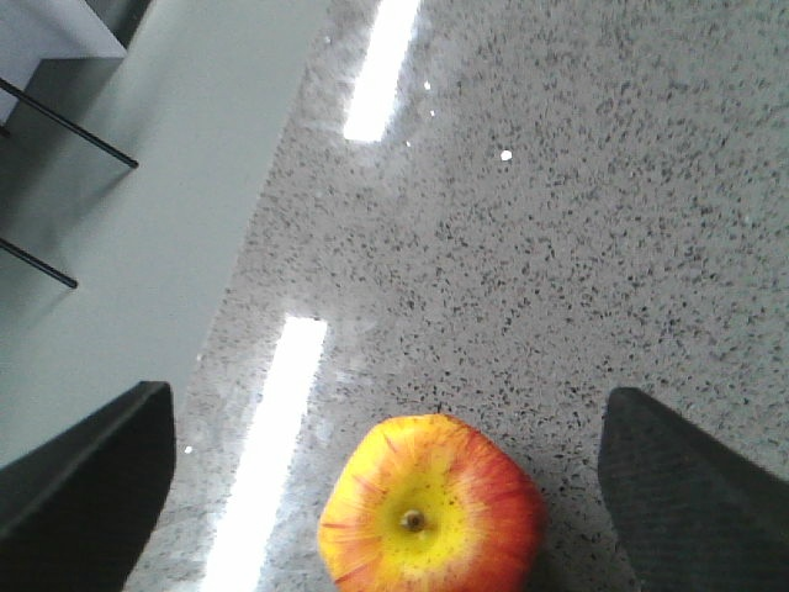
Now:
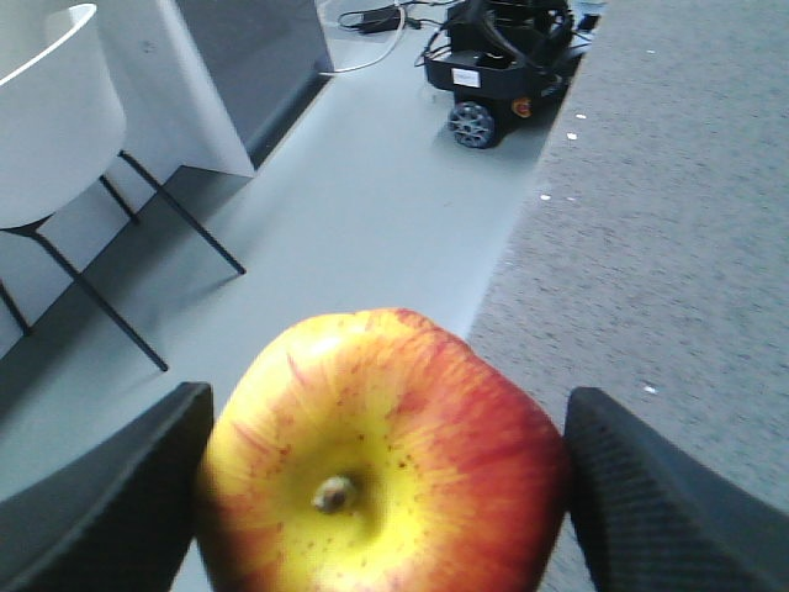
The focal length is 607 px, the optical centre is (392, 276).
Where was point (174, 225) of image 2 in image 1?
[48, 130]
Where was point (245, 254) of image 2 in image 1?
[134, 145]
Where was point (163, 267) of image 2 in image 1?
[47, 178]
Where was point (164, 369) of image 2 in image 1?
[73, 286]
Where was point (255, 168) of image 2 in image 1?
[125, 46]
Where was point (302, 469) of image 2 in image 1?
moved
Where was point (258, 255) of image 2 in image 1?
[147, 146]
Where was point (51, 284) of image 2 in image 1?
out of view
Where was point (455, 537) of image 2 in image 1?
moved
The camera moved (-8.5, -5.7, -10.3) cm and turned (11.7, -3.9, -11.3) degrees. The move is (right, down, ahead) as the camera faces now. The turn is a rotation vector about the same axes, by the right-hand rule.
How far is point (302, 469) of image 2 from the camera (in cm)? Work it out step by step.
Match in image 1: it moved, so can't triangulate
Estimated depth ≈ 10.4 cm
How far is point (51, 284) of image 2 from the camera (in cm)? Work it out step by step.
Match in image 1: out of view, so can't triangulate
Estimated depth ≈ 182.3 cm
